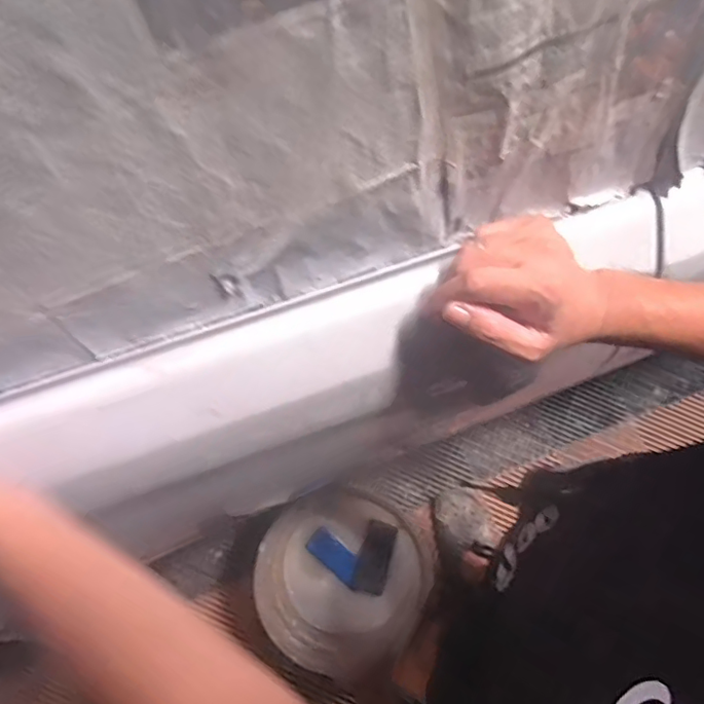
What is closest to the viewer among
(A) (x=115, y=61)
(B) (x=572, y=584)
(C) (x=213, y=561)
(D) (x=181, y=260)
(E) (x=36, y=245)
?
(A) (x=115, y=61)

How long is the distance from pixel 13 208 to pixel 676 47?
1.223 ft

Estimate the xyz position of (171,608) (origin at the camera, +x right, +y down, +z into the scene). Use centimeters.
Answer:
(-10.4, 14.8, 33.7)

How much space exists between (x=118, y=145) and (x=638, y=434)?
4.396 feet

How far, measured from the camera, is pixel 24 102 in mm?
261

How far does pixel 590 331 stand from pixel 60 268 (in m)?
0.334

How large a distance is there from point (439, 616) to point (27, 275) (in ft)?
1.981

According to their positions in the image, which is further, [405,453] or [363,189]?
[405,453]

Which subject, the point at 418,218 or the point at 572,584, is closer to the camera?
the point at 418,218

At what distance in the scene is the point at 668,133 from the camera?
1.339 ft

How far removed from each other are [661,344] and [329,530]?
97.7 centimetres

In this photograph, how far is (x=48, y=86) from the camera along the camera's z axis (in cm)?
26.0

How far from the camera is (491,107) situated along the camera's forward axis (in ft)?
1.108

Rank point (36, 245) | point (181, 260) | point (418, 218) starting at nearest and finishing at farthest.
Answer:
point (36, 245) < point (181, 260) < point (418, 218)

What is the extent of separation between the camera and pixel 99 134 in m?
0.283

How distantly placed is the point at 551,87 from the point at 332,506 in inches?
42.27

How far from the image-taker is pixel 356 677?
0.989 metres

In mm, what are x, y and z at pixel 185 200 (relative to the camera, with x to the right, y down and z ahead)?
(-90, -81, 324)

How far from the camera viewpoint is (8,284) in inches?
12.79

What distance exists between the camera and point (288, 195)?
343 mm

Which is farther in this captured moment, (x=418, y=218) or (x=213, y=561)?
(x=213, y=561)

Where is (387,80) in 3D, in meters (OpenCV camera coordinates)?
(0.019, -0.140, 0.310)

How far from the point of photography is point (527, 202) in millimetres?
426
